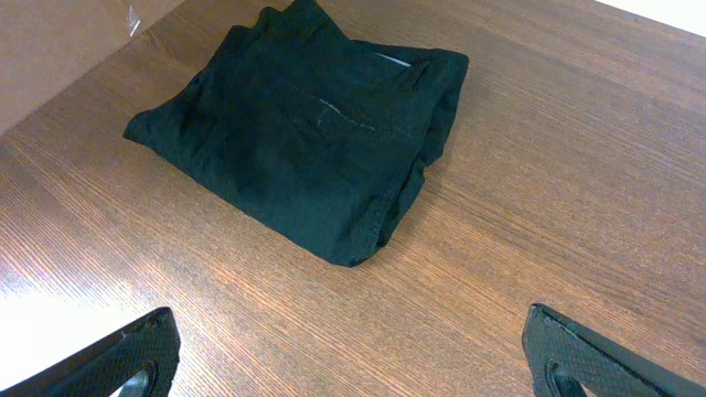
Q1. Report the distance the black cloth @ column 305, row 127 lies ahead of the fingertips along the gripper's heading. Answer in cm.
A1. about 30.1 centimetres

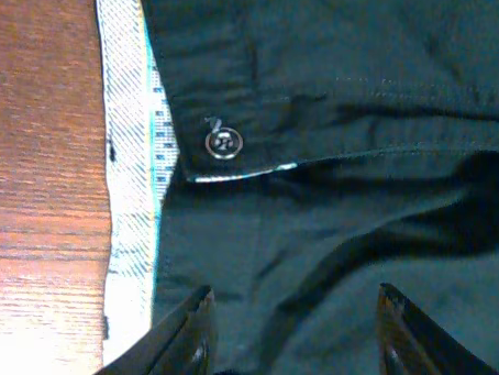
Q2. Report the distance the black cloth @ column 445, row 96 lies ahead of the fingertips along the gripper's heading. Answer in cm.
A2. about 12.1 centimetres

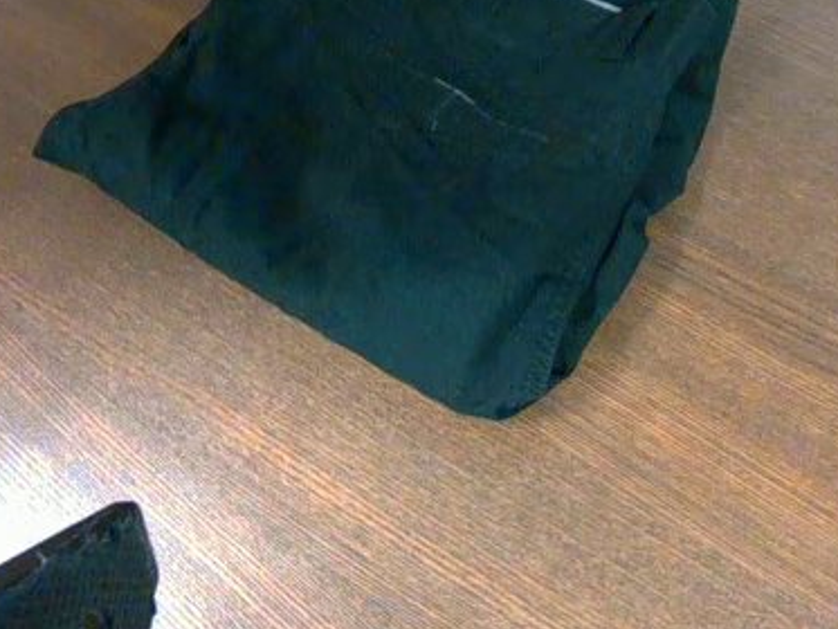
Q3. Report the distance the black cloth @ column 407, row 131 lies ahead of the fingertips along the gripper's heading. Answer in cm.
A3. about 30.4 centimetres

